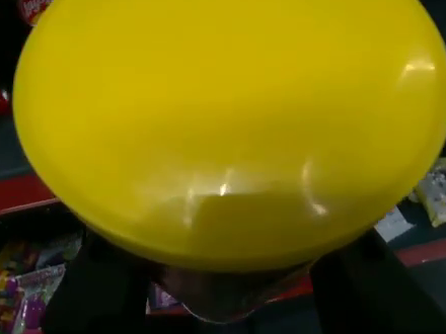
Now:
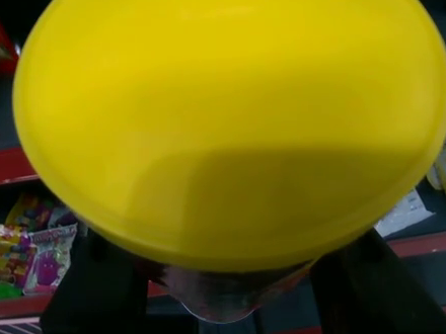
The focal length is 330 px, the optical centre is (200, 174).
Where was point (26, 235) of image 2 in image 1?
[14, 278]
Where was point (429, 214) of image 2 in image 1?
[410, 226]
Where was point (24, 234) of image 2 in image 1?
[11, 278]
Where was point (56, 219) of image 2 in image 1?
[44, 260]
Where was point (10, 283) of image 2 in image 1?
out of view
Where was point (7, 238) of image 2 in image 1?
out of view
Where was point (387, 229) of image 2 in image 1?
hidden
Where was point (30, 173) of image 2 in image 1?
[17, 203]
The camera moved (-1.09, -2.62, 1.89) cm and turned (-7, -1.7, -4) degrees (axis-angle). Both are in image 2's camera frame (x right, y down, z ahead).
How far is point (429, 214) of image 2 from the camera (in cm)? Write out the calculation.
Match in image 1: (410, 226)
Lens distortion: small
Corrected for the turn = (410, 226) rotated by (7, 1.7, 4) degrees = (418, 201)
Parallax in y = 201 - 214 = -13 px
Pixels from centre = 201 - 174 = 27 px
Depth = (focal length * move down - pixels from centre * move ahead) / parallax = (330 * (-2.62) - 27 * 1.89) / (-13) = (-864.6 - 51.03) / (-13) = -915.63 / (-13) = 70.4 cm
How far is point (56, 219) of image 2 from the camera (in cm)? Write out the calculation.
Match in image 1: (44, 260)
Lens distortion: small
Corrected for the turn = (44, 260) rotated by (7, 1.7, 4) degrees = (55, 207)
Parallax in y = 207 - 219 = -12 px
Pixels from centre = 207 - 174 = 33 px
Depth = (focal length * move down - pixels from centre * move ahead) / parallax = (330 * (-2.62) - 33 * 1.89) / (-12) = (-864.6 - 62.37) / (-12) = -926.97 / (-12) = 77.2 cm
